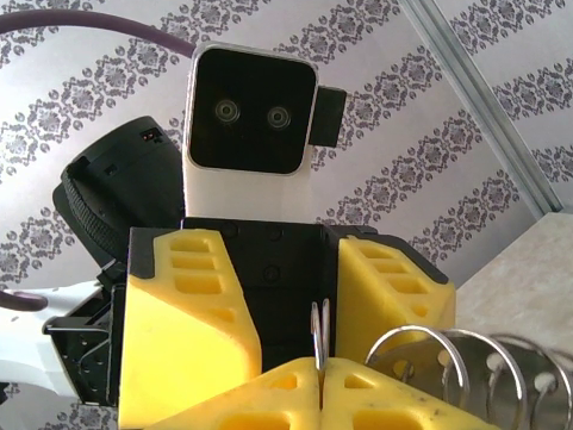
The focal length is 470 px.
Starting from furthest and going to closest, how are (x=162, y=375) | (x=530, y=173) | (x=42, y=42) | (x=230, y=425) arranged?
(x=530, y=173)
(x=42, y=42)
(x=162, y=375)
(x=230, y=425)

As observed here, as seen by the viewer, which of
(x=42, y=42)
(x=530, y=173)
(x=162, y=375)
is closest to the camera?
(x=162, y=375)

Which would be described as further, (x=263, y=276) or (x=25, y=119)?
(x=25, y=119)

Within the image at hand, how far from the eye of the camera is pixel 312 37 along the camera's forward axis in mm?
776

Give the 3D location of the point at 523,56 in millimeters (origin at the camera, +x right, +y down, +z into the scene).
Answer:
(355, -238, 670)

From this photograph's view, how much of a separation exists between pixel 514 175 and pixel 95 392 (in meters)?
0.790

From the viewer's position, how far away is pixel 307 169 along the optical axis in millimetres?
182

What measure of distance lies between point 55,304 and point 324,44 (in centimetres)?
61.6

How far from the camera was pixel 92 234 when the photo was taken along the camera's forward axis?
25.1cm

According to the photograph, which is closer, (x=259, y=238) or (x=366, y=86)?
(x=259, y=238)

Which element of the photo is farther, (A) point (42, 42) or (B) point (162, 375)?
(A) point (42, 42)

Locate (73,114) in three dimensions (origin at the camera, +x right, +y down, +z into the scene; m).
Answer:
(-0.324, -0.153, 0.734)

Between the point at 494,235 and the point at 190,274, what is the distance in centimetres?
83.4

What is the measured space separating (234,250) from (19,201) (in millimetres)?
683

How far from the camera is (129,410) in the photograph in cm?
10.4

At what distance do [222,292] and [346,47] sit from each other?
748 millimetres

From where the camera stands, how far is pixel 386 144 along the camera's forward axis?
2.648ft

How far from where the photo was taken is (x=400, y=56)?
0.799 meters

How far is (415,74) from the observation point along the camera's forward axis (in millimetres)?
804

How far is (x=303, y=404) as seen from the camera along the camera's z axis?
0.237ft

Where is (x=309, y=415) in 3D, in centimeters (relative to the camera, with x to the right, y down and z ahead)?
(0.3, 2.9, 6.9)

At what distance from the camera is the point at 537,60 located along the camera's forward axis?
0.652 meters

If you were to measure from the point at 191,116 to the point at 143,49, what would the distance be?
64.5 cm
